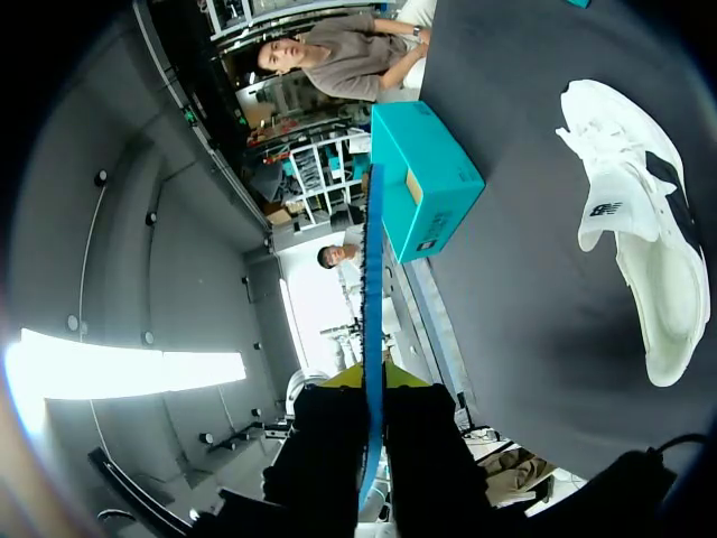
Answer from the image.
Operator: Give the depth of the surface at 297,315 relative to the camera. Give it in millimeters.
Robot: Estimated at 4683 millimeters.
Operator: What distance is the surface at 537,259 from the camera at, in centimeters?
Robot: Approximately 32.7 centimeters.
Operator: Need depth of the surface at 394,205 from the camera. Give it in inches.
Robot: It's roughly 31.1 inches from the lens.
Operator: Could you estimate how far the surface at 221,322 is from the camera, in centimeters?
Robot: Close to 332.3 centimeters.
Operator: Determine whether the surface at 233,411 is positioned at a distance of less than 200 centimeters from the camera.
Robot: nope
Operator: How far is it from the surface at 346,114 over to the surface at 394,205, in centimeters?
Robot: My estimate is 288.6 centimeters.
